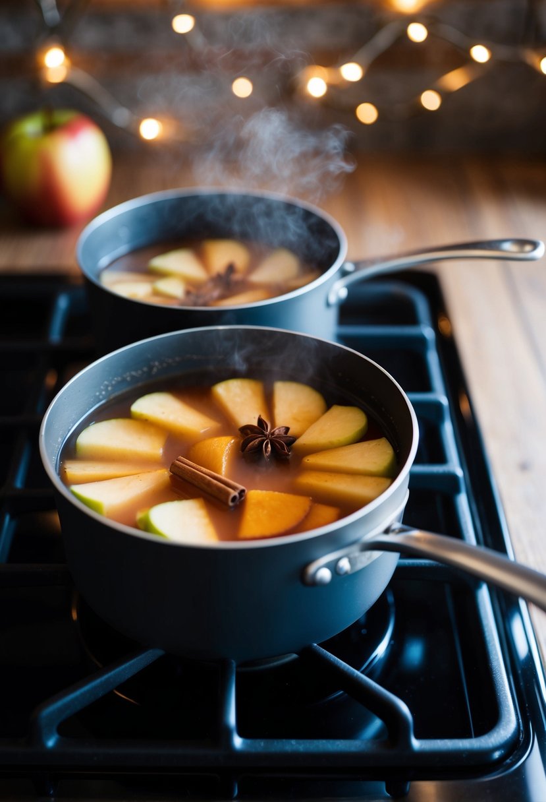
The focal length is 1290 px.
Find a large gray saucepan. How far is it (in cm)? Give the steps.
Location: (256, 227)
Opposite edges: (80, 263), (541, 253)
Apparent size = sqrt((541 - 80)^2 + (263 - 253)^2) = 461 px
Real size ≈ 31.4 cm
Depth = focal length * real size / apparent size = 1290 * 31.4 / 461 = 87.9 cm
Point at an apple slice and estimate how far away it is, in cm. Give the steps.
Location: (121, 491)
Opposite edges: (76, 497), (170, 480)
Apparent size = sqrt((170 - 76)^2 + (497 - 480)^2) = 96 px
Real size ≈ 4.9 cm
Depth = focal length * real size / apparent size = 1290 * 4.9 / 96 = 65.8 cm
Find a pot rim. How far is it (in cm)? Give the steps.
Location: (227, 543)
Opposite edges: (41, 450), (413, 456)
Apparent size = sqrt((413 - 41)^2 + (456 - 450)^2) = 372 px
Real size ≈ 17.0 cm
Depth = focal length * real size / apparent size = 1290 * 17.0 / 372 = 59.0 cm
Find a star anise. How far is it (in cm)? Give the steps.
Location: (267, 439)
Opposite edges: (238, 430), (290, 445)
Apparent size = sqrt((290 - 238)^2 + (445 - 430)^2) = 54 px
Real size ≈ 3.0 cm
Depth = focal length * real size / apparent size = 1290 * 3.0 / 54 = 71.7 cm
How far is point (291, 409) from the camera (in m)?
0.750
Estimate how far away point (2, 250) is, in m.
1.051
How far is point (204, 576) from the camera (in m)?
0.586
